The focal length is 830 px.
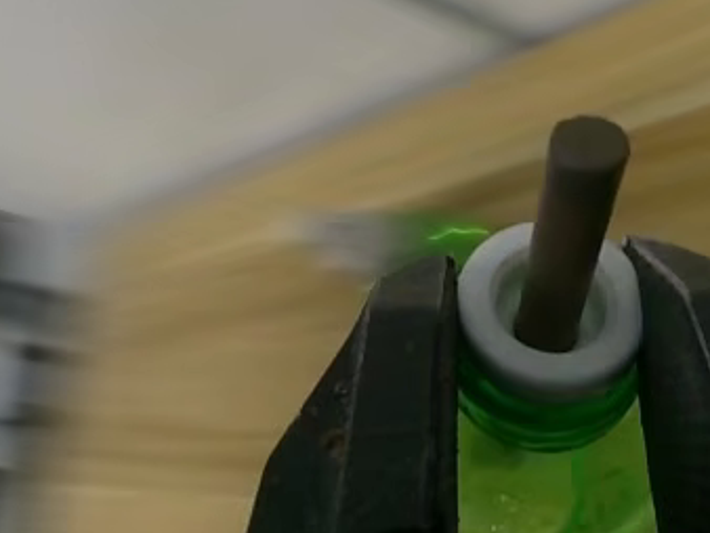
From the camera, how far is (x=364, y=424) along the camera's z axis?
0.225 ft

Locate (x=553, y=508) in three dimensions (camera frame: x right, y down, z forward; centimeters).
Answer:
(2.3, 2.8, 9.4)

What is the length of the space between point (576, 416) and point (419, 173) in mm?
316

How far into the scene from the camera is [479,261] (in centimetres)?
9.3

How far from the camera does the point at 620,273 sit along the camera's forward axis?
87mm

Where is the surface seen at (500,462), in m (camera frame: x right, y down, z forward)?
(0.016, 0.022, 0.092)

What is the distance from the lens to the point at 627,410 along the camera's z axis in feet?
0.280

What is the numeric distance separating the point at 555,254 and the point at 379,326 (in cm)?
1.8

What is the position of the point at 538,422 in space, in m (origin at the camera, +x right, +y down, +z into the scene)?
(0.019, 0.016, 0.085)

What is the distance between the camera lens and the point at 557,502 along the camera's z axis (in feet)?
0.307

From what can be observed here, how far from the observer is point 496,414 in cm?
8.6

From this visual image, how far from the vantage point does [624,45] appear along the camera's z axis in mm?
314

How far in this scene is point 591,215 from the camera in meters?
0.073

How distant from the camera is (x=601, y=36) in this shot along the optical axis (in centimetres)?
32.3
